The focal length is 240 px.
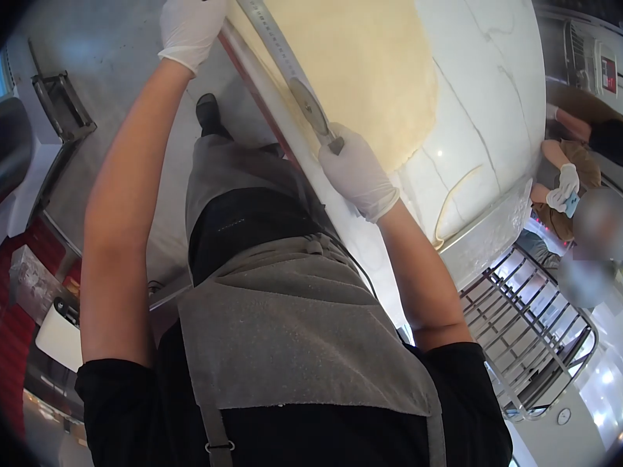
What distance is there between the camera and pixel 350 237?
1.724 ft

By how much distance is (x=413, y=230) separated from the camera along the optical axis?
11.06 inches

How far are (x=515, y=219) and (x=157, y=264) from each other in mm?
1982

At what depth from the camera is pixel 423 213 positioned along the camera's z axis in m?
0.547

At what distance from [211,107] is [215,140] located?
1.930 ft

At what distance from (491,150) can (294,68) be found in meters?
0.578

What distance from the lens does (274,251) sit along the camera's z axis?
0.323 meters

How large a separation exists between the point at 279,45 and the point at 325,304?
34.1cm

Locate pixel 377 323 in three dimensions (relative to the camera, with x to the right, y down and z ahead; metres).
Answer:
(0.070, 0.097, 0.235)

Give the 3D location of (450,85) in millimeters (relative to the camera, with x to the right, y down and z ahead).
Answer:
(288, -310, 364)

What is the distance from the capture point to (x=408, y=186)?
1.590 feet

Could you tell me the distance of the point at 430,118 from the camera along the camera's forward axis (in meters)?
0.389

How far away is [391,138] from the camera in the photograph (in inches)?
15.47

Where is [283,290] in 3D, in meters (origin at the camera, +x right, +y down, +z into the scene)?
(-0.032, 0.064, 0.264)

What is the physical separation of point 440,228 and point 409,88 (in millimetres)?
406

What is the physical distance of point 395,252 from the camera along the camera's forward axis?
0.307 m

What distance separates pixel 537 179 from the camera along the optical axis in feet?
2.240
